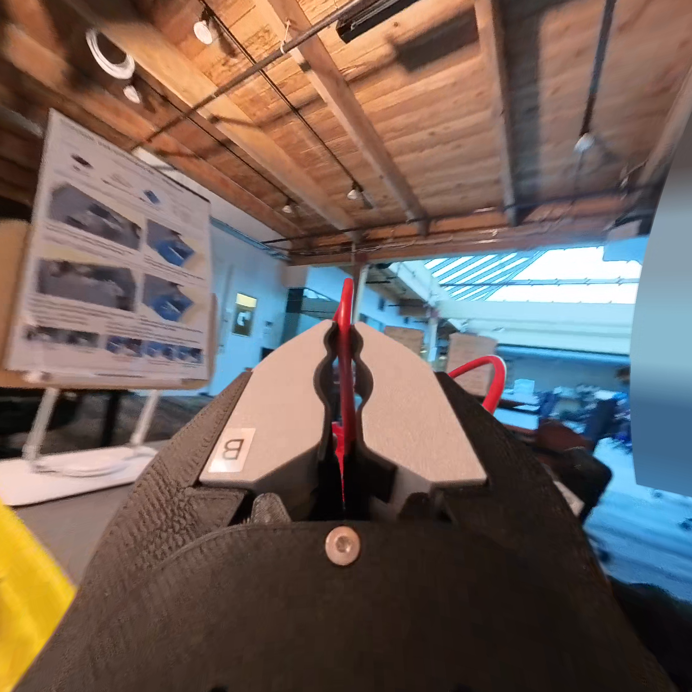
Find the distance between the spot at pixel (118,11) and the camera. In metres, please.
Estimated at 2.202 m.
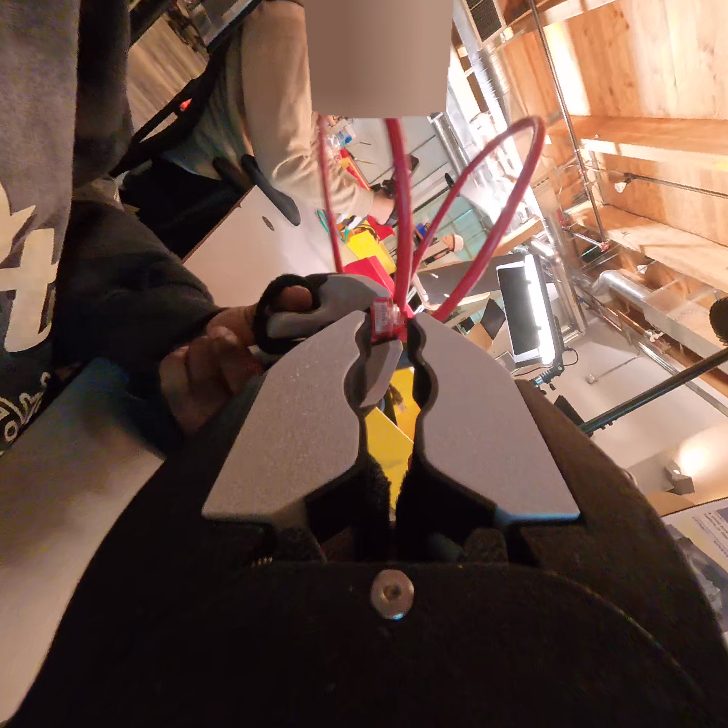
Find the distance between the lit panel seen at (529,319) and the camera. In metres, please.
Estimated at 0.889 m.
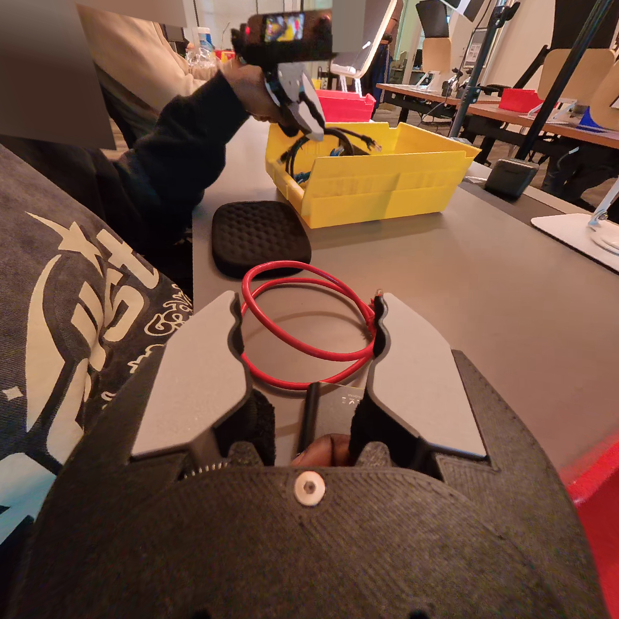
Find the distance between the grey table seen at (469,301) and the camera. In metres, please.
Estimated at 0.307 m.
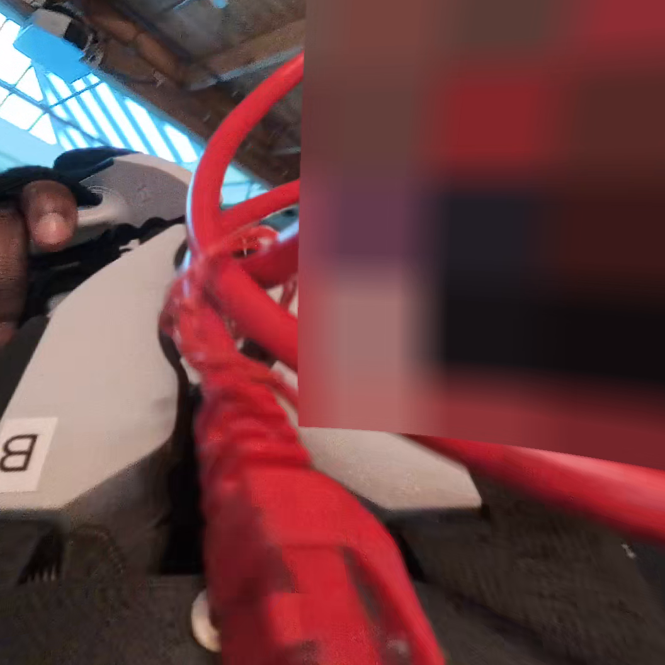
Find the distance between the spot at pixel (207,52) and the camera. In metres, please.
Estimated at 4.115 m.
